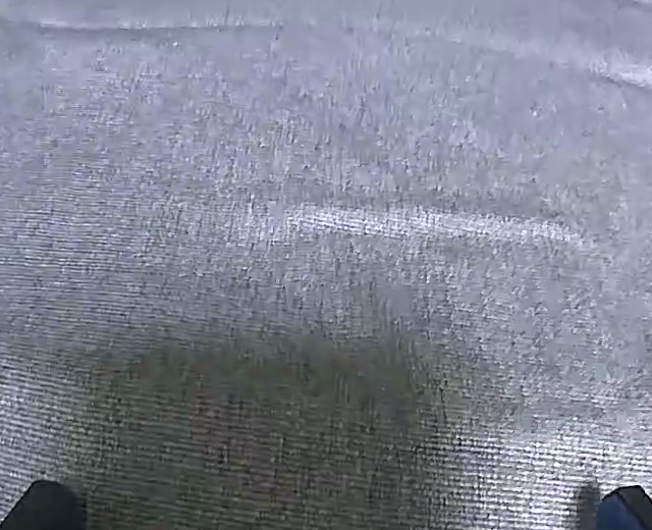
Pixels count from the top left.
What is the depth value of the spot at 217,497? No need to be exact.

The depth is 0.11 m.

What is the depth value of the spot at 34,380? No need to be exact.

The depth is 0.13 m.

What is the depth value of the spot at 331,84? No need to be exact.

The depth is 0.21 m.

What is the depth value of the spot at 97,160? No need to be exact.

The depth is 0.18 m.

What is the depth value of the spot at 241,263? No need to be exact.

The depth is 0.15 m.

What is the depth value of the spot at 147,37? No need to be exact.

The depth is 0.23 m.

